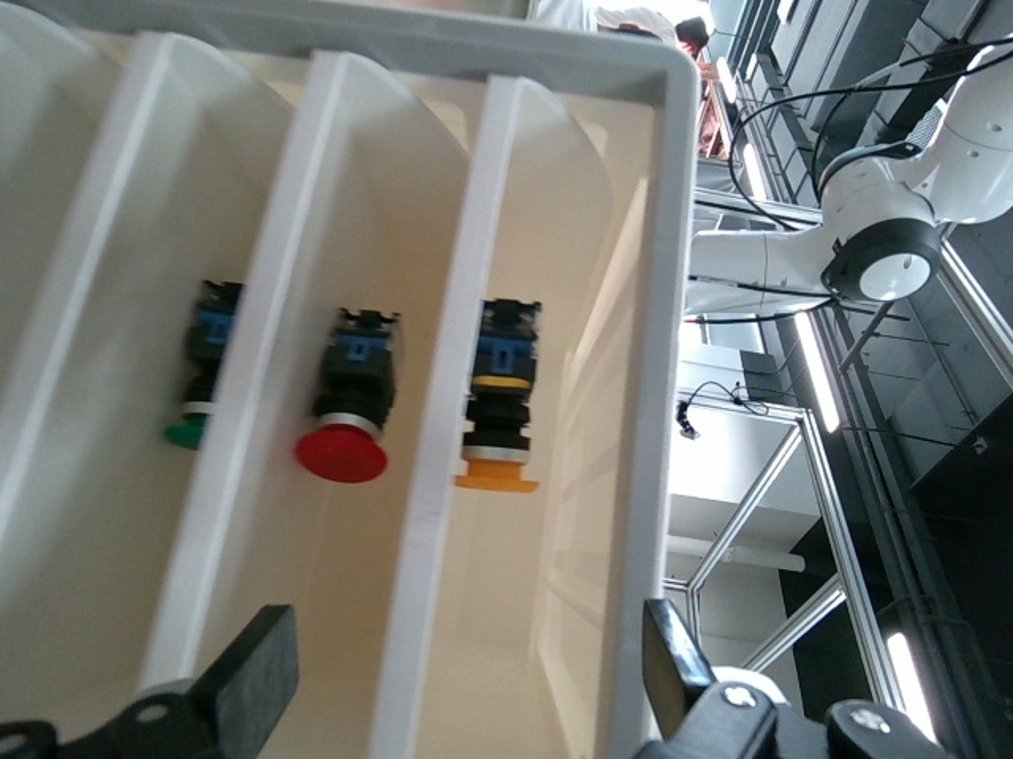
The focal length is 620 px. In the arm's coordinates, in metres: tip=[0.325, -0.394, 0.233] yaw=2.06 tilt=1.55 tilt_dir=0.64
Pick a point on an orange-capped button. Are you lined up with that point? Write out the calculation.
Orange-capped button: pixel (502, 404)
Spot straight below the gripper: left of the image
Gap right in the image ~ 0.060 m
Gap up in the image ~ -0.078 m
Image right, in the arm's axes = (cos(yaw), sin(yaw)) = (cos(2.06), sin(2.06)) = (-0.470, 0.883)
Image up, in the arm's axes = (-sin(yaw), cos(yaw)) = (-0.883, -0.470)
Move = gap right * image right + gap up * image up = 0.060 * (-0.470, 0.883) + (-0.078) * (-0.883, -0.470) = (0.041, 0.090) m
Target = tip + move = (0.325, -0.394) + (0.041, 0.090) = (0.366, -0.304) m
Length of the move = sqrt(0.041**2 + 0.090**2) = 0.099 m
Lined up (within 0.02 m)? 0.099 >= 0.02, so no
